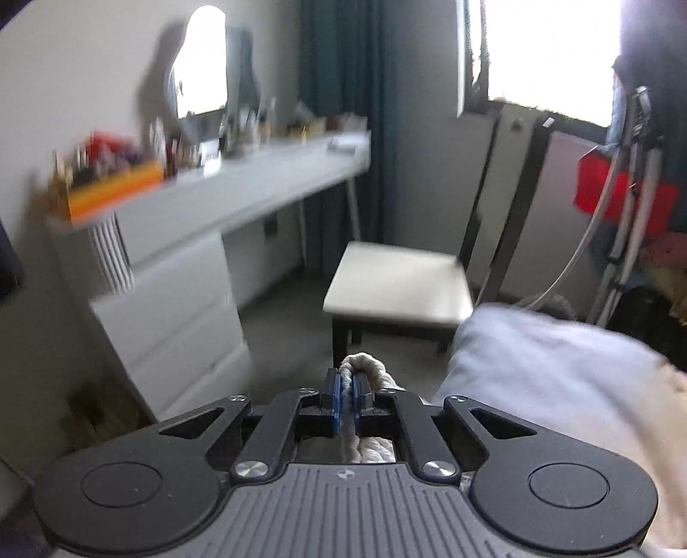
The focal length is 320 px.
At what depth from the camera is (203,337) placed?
75.7cm

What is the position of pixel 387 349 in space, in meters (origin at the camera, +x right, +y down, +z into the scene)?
(0.165, 0.219, 1.208)

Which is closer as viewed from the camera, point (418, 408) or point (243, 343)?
point (418, 408)

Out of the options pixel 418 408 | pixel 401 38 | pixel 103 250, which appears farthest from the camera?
pixel 401 38

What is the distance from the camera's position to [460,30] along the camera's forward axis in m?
0.89

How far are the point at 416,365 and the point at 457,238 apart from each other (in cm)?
62.7

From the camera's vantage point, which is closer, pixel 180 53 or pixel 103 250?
pixel 103 250

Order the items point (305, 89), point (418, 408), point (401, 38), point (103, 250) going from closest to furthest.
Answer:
1. point (418, 408)
2. point (103, 250)
3. point (401, 38)
4. point (305, 89)

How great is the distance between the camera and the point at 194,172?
0.66 metres

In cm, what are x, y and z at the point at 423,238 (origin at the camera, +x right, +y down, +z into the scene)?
(37.2, -25.3, 145.9)

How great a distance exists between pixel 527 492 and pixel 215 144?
3.376ft

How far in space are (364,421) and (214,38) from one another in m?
1.24

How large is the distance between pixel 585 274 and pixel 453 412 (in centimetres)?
145.1

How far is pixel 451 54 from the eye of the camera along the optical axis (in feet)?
3.15

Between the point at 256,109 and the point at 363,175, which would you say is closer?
the point at 256,109

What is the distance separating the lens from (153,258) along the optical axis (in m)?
0.57

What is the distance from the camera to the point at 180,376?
709 millimetres

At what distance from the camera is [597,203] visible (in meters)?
0.68

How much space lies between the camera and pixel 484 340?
0.34m

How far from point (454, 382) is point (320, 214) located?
1.33 meters

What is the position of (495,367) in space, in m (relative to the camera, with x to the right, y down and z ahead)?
(0.156, 0.077, 0.298)

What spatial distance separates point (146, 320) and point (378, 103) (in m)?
1.14

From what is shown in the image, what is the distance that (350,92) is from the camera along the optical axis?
1169mm
